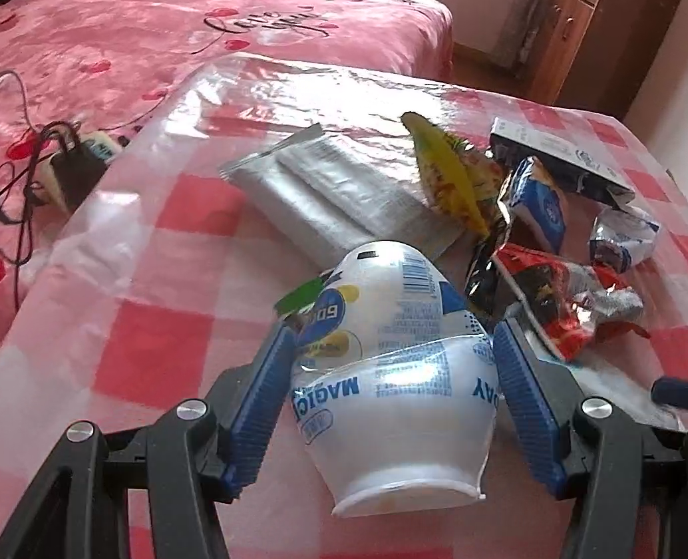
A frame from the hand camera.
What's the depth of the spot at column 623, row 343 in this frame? 222 mm.
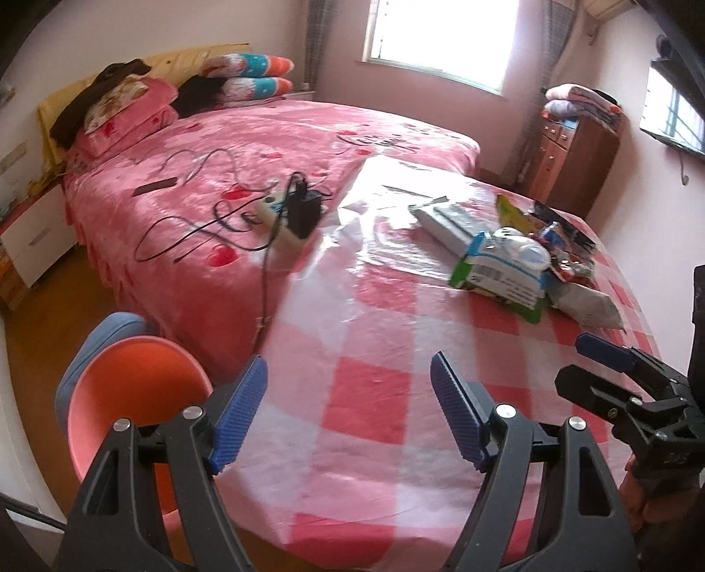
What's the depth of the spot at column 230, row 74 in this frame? 1309 mm.
